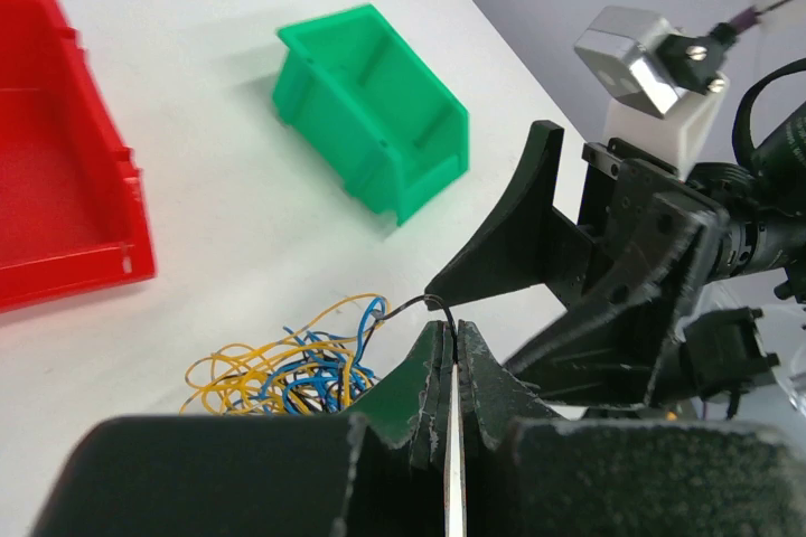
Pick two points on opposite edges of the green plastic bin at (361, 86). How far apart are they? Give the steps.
Real size ≈ 13.1 cm
Edges: (318, 149), (419, 58)
Size in the image = sqrt((419 - 318)^2 + (149 - 58)^2) = 136 px
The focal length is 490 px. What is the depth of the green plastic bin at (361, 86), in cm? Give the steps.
Depth = focal length * real size / size in the image = 490 * 13.1 / 136 = 47.2 cm
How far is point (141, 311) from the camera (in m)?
0.32
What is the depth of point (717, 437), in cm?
3.2
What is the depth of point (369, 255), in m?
0.43
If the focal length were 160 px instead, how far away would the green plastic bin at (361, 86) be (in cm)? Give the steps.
Depth = focal length * real size / size in the image = 160 * 13.1 / 136 = 15.4 cm
